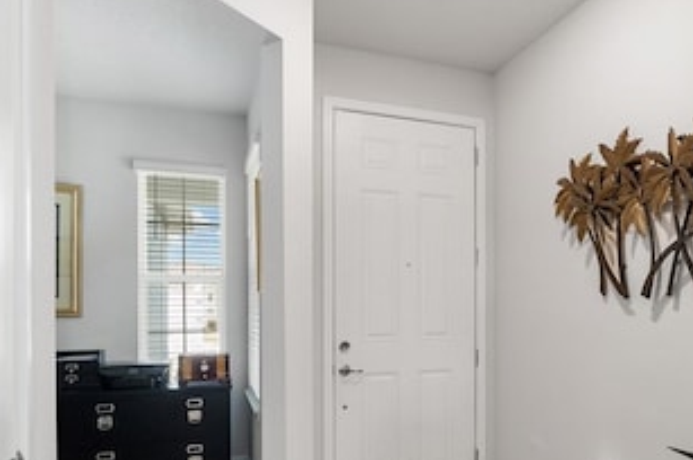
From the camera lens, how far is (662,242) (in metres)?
1.97

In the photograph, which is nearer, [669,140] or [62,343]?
[669,140]

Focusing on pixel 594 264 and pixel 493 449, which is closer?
pixel 594 264

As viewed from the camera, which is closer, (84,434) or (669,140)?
(669,140)

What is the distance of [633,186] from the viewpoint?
83.6 inches

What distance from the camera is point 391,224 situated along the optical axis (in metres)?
3.17

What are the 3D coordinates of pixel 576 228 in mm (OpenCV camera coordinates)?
(1082, -3, 2498)

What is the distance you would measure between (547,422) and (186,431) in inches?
90.7

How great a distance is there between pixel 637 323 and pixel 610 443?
54 cm

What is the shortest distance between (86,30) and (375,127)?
59.5 inches

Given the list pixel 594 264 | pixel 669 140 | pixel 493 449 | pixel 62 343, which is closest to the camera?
pixel 669 140

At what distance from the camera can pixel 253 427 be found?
12.4 ft

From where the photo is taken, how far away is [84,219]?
4232mm

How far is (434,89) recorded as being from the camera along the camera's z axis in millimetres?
3326

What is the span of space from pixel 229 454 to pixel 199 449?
0.19 metres

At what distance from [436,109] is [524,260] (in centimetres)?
102

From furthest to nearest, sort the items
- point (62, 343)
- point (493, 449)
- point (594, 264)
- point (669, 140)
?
point (62, 343)
point (493, 449)
point (594, 264)
point (669, 140)

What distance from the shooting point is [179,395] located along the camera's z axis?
3.75 meters

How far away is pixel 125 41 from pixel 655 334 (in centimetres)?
301

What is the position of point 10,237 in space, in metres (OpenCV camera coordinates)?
(-0.68, 0.03, 1.34)

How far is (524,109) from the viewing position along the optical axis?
3.05 m

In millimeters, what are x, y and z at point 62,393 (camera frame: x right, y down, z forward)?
(-1656, 1010, 3663)

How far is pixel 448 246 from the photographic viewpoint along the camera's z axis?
3.23m
